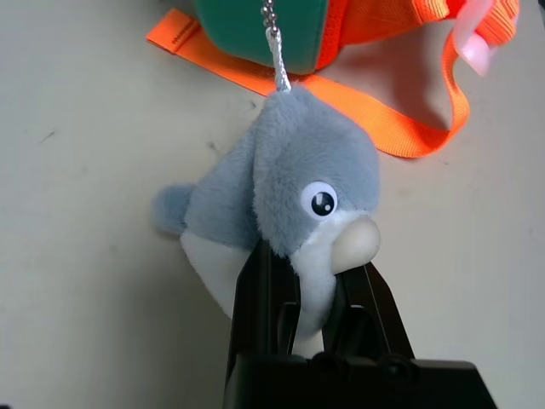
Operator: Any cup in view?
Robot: no
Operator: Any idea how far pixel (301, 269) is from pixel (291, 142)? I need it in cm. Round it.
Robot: 4 cm
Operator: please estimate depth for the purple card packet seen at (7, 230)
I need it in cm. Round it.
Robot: purple card packet not found
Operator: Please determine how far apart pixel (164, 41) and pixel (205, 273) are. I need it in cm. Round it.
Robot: 20 cm
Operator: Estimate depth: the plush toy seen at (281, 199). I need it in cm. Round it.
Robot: 10 cm
